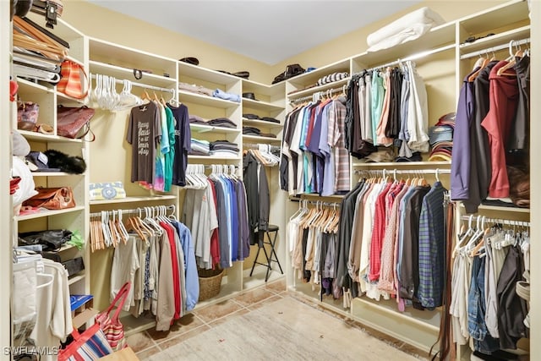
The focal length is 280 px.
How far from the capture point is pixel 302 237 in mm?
3020

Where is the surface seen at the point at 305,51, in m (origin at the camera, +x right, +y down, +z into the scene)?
(0.46, -1.70, 3.67)

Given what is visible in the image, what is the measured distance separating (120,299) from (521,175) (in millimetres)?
3014

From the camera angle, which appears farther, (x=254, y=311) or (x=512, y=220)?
(x=254, y=311)

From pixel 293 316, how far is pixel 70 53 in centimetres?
299

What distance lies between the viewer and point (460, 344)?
1.87m

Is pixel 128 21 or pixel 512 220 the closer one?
pixel 512 220

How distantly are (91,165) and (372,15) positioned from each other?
3.09 metres

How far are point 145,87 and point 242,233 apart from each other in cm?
174

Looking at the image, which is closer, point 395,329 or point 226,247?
point 395,329

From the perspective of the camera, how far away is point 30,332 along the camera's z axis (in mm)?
1251

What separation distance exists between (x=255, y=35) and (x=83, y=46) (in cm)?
177

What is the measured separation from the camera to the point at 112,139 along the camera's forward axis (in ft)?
8.79

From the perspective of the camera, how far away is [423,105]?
2.21 meters

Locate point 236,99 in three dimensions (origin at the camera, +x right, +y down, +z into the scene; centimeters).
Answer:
(-39, -94, 321)

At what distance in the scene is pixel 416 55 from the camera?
87.6 inches

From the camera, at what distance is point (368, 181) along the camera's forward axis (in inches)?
102

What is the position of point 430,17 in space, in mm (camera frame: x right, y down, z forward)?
(1233, -1256, 2145)

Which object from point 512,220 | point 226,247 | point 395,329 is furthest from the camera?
point 226,247

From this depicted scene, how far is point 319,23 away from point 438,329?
3.04 metres

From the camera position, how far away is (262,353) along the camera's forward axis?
7.08ft

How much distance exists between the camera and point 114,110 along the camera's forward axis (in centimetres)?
257

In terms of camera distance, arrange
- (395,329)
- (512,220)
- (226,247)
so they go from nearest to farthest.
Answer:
(512,220) < (395,329) < (226,247)
